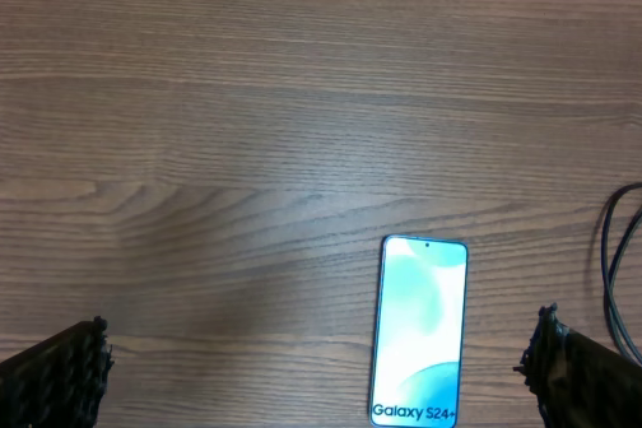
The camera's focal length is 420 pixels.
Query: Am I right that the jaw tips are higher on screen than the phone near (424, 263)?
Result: no
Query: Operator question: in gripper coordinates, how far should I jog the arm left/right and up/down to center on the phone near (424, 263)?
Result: 4.0 inches to the right, 5.1 inches down
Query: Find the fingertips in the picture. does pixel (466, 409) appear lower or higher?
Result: lower
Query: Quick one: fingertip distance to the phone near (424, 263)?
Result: 10.9 inches
